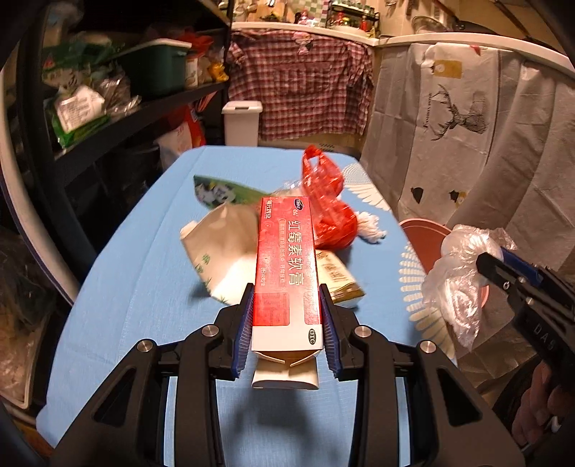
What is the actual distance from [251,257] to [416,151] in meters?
0.690

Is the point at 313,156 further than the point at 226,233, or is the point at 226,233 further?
the point at 313,156

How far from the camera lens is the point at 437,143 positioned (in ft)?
1.728

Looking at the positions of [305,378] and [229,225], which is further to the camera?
[229,225]

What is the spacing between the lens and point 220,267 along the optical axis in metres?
0.235

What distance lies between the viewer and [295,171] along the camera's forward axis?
469mm

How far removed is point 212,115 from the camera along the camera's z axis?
108.0 centimetres

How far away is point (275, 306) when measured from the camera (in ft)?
0.343

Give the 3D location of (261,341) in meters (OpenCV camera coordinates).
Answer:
(-0.012, 0.050, 0.093)

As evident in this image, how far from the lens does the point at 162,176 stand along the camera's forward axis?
1.344 feet

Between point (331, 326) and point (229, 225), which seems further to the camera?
point (229, 225)

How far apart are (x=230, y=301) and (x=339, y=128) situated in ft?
4.062

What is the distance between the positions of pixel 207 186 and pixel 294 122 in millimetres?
1097

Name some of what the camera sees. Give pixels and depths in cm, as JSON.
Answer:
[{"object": "white paper pouch", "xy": [219, 248], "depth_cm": 23.4}, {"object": "white lidded bin", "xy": [243, 122], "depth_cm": 96.3}, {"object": "beige carton", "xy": [338, 280], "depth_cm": 21.7}, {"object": "red plastic bag", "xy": [329, 212], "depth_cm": 25.0}, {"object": "blue tablecloth", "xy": [126, 305], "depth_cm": 19.3}, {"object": "green printed packet", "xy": [219, 190], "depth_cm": 25.0}]

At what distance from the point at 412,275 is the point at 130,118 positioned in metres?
0.529

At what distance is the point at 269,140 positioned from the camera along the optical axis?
1.227 m

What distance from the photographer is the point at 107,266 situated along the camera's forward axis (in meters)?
0.225

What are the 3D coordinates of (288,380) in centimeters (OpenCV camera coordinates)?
(0.0, 6.7, 8.6)
